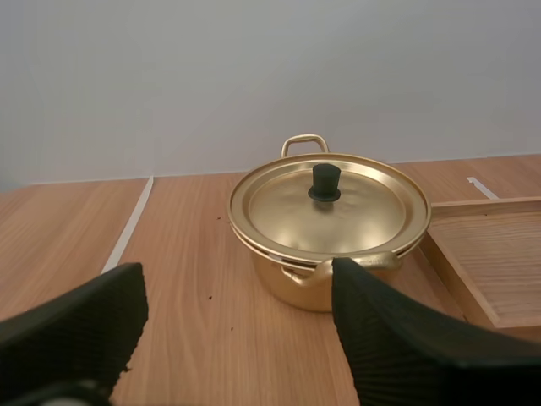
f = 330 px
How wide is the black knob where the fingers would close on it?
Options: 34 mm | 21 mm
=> 21 mm
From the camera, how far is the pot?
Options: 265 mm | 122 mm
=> 265 mm
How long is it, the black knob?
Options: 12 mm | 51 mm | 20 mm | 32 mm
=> 32 mm
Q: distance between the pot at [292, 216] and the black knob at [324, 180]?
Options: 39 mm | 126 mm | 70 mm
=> 39 mm
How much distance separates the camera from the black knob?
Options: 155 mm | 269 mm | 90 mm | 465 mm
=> 269 mm
